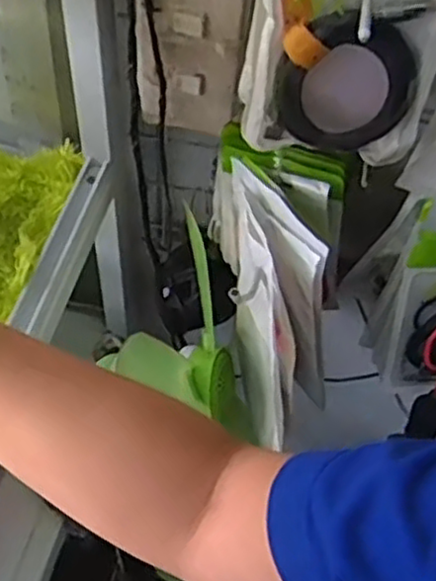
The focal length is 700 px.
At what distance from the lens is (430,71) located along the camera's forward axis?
40.1 cm

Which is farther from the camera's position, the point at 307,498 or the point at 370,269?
the point at 370,269

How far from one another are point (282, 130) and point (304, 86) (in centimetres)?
2.9

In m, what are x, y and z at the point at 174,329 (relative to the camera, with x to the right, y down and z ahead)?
(-0.046, 0.042, 0.742)

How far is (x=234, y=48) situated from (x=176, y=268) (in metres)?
0.231

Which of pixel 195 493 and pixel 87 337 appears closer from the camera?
pixel 195 493

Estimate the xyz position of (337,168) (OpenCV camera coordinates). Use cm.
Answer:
(8.9, -9.0, 54.1)

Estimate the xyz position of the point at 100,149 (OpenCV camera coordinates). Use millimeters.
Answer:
(-100, -118, 607)

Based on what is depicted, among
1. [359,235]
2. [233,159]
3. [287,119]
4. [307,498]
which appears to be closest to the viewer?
[307,498]

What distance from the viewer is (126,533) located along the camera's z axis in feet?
1.265

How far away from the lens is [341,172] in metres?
0.541

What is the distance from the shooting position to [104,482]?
0.381m

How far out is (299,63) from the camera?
0.394 meters

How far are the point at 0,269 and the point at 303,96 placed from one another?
0.940ft

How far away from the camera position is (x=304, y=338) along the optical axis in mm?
551

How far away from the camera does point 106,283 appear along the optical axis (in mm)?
738

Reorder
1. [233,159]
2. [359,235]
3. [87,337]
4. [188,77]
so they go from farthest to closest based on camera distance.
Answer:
[87,337], [359,235], [233,159], [188,77]

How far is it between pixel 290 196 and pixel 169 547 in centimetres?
28.1

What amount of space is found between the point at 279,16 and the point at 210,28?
0.109 m

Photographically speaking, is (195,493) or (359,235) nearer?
(195,493)

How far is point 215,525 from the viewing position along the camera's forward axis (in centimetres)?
37.6

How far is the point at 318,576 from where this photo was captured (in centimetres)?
29.2

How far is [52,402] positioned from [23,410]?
0.057ft
